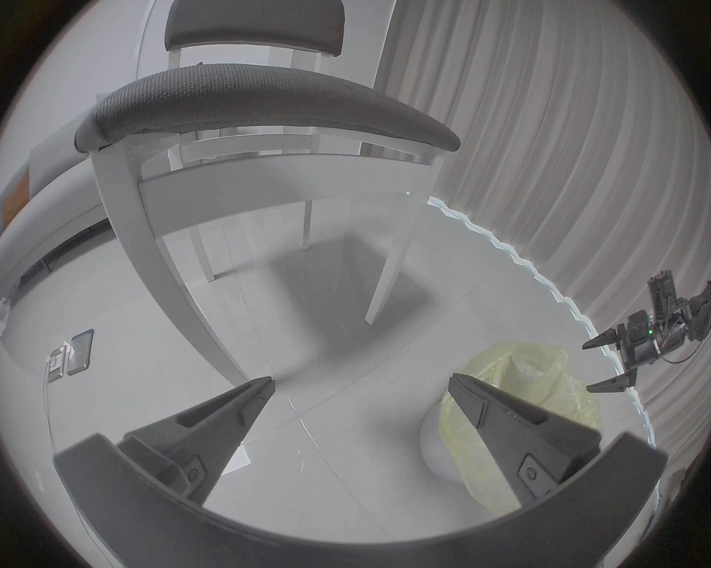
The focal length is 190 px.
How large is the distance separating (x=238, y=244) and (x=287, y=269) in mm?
241

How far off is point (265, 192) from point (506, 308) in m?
0.890

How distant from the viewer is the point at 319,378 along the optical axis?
0.379 m

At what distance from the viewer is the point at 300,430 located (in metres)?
0.299

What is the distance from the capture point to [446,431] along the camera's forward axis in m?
0.173

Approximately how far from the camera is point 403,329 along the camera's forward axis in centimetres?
51.0

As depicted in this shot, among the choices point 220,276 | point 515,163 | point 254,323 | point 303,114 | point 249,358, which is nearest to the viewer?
point 303,114

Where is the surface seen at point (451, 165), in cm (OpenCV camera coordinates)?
(72.8, -92.4, 123.1)

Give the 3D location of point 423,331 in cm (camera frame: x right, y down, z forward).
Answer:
(18.9, 12.6, 51.7)

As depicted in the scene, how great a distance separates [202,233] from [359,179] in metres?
0.784

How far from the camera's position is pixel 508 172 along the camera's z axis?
934mm

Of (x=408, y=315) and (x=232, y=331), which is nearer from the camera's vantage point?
(x=232, y=331)

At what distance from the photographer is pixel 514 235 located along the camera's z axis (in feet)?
3.501

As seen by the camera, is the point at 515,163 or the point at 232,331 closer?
the point at 232,331

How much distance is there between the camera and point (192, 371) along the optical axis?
0.315m

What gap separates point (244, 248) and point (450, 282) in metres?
0.777

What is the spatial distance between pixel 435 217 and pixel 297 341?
3.841 feet

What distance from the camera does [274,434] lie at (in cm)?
28.2

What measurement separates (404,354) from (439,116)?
1694mm

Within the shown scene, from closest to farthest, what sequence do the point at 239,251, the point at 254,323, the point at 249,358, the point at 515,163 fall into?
the point at 249,358 < the point at 254,323 < the point at 239,251 < the point at 515,163

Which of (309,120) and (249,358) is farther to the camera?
(249,358)

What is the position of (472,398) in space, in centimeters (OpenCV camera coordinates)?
(4.8, 4.6, 6.5)

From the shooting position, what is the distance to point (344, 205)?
3.335ft
